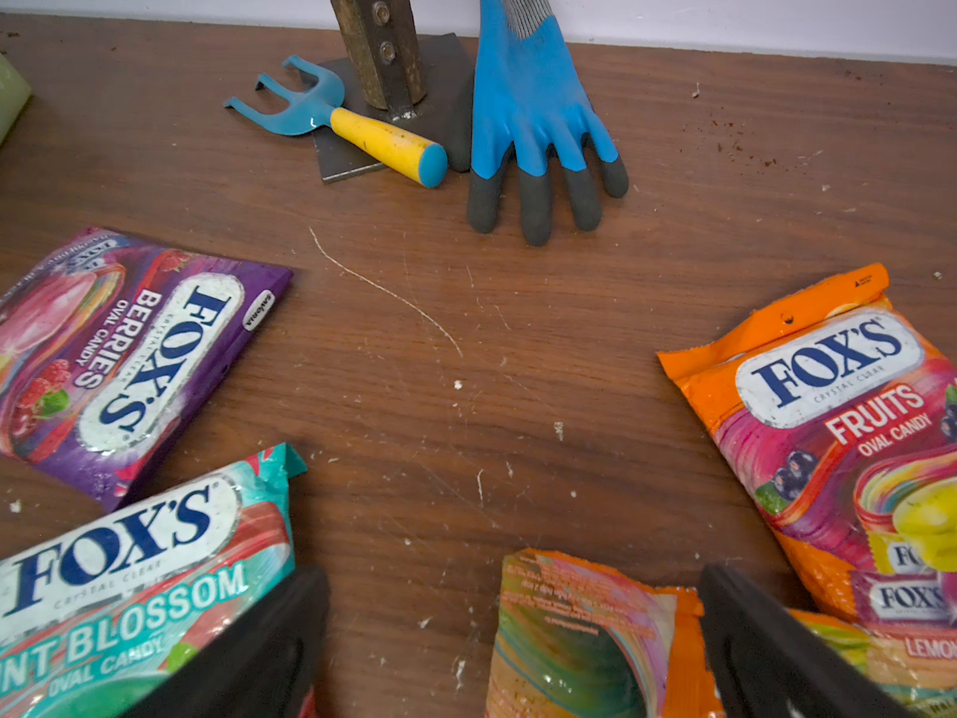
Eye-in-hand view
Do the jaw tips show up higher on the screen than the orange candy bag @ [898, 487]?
no
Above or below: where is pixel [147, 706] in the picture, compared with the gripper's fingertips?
below
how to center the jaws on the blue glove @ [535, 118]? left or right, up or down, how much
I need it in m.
right: 0.025 / up: 0.105
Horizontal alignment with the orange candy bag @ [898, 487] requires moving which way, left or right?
right
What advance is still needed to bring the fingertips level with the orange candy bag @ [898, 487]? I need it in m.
0.069
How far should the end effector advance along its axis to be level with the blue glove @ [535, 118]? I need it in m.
0.263
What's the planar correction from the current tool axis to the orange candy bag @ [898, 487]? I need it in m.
right: 0.170 / down: 0.033
